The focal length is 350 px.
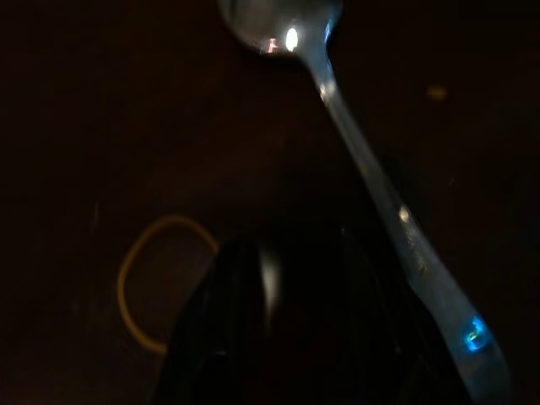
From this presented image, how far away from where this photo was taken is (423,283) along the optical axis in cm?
9.9

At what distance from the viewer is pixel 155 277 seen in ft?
0.37

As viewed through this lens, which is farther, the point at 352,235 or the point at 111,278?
the point at 111,278

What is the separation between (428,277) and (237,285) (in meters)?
0.06

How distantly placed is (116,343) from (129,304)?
14 millimetres

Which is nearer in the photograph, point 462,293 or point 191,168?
point 462,293

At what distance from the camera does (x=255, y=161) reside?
120 mm

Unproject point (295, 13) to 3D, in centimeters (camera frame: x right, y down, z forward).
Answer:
(0.8, -6.5, 11.7)

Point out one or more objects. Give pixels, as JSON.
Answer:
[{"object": "yellow rubber band", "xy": [127, 288]}]

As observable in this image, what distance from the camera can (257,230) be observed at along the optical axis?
0.360 ft

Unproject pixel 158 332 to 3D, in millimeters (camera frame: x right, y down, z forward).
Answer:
(-36, 42, 109)

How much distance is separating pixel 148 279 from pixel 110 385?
0.118 feet

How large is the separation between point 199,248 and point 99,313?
0.04 m

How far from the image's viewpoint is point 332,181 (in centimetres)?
10.7

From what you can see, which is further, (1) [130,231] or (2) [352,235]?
(1) [130,231]

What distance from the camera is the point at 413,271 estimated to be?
98 millimetres

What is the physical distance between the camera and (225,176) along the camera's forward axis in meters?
0.12

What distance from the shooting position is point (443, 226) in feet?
0.35
